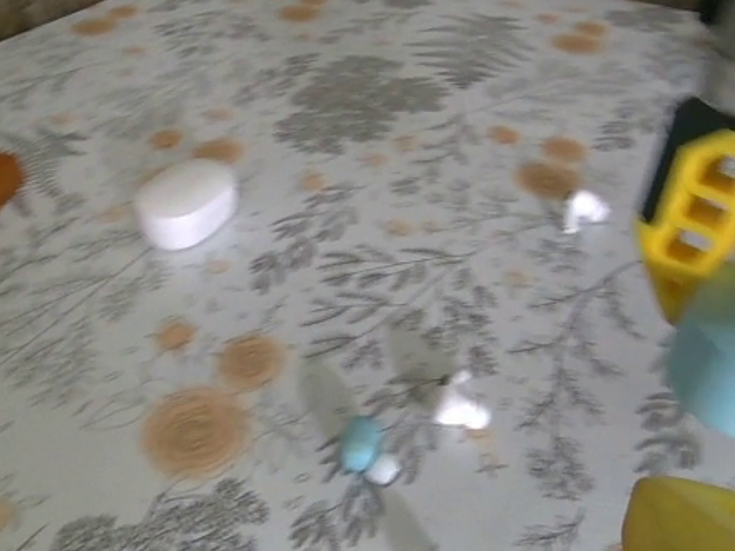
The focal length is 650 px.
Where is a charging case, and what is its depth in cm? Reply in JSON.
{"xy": [184, 204], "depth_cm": 32.9}
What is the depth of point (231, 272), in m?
0.328
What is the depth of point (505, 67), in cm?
50.2
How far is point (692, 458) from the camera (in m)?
0.247
